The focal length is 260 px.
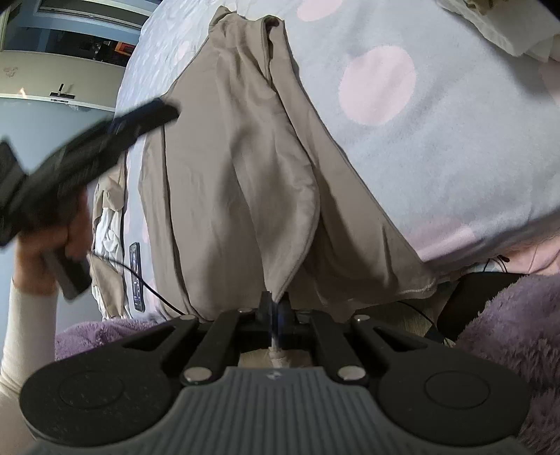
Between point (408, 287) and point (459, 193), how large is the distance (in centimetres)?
8.7

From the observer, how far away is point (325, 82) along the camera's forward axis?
203 millimetres

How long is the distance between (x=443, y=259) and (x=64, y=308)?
6.735ft

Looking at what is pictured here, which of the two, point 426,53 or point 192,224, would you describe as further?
point 192,224

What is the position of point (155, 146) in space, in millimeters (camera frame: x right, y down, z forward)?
(-243, -180, 466)

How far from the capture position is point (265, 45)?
247 mm

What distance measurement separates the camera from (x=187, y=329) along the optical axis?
76 millimetres

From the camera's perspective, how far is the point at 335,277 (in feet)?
0.68

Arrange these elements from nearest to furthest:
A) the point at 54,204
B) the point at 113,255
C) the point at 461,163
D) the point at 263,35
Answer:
the point at 461,163 < the point at 54,204 < the point at 263,35 < the point at 113,255

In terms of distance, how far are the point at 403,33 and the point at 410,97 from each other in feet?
0.22

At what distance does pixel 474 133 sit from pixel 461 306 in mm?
175

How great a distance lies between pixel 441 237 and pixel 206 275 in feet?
0.89

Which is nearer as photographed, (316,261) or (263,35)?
(316,261)

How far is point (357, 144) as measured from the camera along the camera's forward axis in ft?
0.61

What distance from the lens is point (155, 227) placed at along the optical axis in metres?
0.44

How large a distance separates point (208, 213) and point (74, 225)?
172 millimetres

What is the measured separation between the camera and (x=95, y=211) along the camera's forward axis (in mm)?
671

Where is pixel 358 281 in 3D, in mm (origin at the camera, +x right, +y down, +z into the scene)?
(65, 36, 198)

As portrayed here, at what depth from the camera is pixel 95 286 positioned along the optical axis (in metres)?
0.66

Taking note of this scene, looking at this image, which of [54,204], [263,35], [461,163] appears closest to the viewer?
[461,163]

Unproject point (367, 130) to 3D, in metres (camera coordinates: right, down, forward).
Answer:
(0.069, -0.079, 0.179)

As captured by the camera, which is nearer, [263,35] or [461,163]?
[461,163]

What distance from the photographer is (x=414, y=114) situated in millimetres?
152
